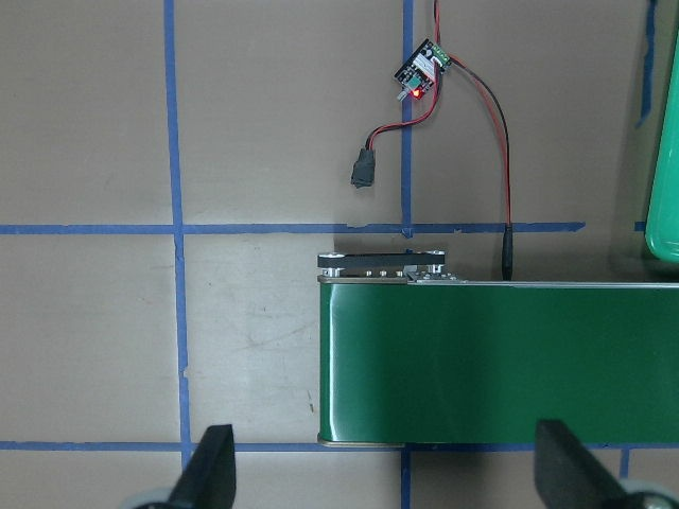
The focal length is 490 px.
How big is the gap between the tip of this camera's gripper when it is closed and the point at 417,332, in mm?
296

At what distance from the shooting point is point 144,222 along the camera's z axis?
51.6cm

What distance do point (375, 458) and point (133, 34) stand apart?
1.681ft

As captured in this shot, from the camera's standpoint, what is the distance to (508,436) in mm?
459

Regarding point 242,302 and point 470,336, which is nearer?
point 470,336

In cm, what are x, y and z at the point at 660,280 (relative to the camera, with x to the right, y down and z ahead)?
(33.5, 2.5, 51.8)

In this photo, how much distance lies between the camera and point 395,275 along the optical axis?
17.93 inches

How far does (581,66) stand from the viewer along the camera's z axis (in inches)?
19.53

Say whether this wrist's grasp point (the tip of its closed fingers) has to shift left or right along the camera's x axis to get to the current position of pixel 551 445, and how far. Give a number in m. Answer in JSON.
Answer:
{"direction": "right", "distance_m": 0.044}

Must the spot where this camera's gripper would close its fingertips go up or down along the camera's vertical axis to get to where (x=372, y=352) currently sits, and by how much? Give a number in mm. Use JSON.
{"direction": "down", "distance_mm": 31}

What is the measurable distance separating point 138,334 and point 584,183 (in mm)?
495

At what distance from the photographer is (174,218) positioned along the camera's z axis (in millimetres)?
516

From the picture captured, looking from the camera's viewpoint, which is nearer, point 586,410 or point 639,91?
point 586,410

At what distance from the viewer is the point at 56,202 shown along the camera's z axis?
515 millimetres

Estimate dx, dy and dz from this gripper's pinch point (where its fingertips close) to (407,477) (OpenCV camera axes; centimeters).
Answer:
(6.0, 18.6, 38.0)

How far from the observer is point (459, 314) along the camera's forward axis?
44.9 cm

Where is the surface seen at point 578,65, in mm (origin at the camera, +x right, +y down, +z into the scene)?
(239, -193, 496)

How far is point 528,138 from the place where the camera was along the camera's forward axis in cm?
50.4

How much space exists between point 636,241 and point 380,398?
1.031 ft

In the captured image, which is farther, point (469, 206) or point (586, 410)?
point (469, 206)

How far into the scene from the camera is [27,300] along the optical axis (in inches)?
20.69

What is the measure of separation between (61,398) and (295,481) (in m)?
0.27

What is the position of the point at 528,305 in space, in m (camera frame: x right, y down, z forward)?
(0.170, 0.045, 0.448)

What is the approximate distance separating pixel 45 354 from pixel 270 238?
27.6cm

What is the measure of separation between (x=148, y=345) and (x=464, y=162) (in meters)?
0.39
